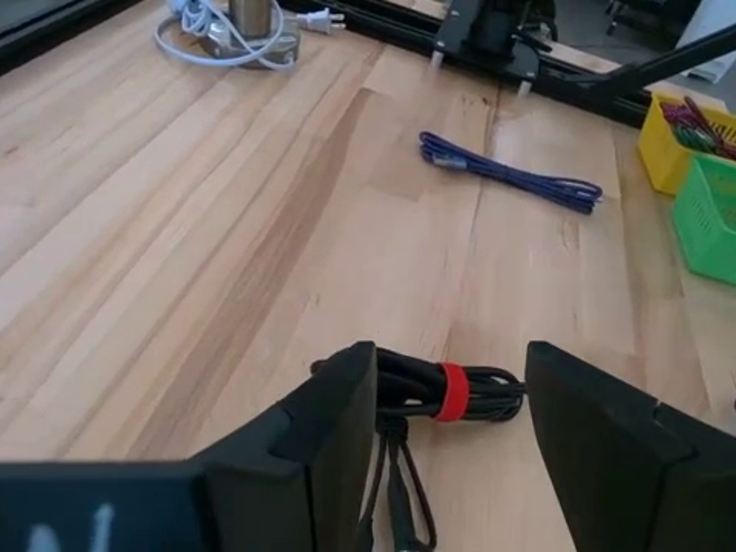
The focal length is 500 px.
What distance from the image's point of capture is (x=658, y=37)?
3375 millimetres

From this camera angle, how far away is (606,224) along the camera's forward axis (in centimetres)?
43.1

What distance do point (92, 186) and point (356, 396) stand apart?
336 millimetres

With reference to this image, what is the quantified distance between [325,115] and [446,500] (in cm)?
34.4

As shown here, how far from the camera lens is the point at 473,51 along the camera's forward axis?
1.848 ft

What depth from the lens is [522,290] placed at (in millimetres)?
357

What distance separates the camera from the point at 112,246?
32.0cm

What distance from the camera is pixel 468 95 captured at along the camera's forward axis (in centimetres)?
53.8

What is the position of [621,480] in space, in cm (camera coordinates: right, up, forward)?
(3.5, -2.9, 6.6)

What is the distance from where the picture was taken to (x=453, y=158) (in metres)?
0.432

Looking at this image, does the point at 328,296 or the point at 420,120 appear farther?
the point at 420,120

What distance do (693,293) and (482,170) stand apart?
20.6 centimetres

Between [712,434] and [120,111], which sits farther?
[120,111]

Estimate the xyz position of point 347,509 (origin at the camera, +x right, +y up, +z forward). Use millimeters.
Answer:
(-3, -37, 78)

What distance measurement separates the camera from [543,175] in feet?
1.449

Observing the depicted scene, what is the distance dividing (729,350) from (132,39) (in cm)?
58.1

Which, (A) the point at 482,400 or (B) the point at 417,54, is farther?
(B) the point at 417,54
